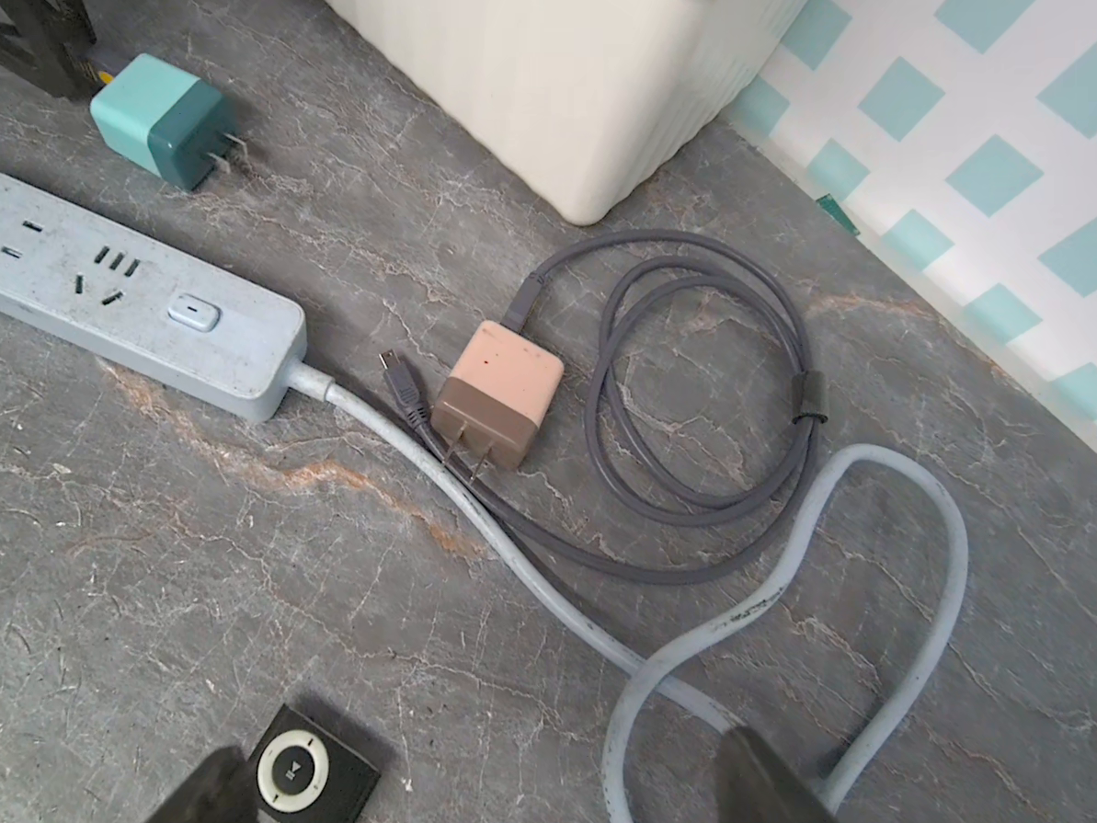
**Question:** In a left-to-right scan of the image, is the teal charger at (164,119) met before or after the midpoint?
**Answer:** before

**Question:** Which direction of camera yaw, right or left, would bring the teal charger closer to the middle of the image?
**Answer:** left

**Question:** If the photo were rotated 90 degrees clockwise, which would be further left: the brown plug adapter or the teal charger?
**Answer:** the brown plug adapter

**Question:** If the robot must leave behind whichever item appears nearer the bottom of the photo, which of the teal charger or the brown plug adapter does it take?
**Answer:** the teal charger

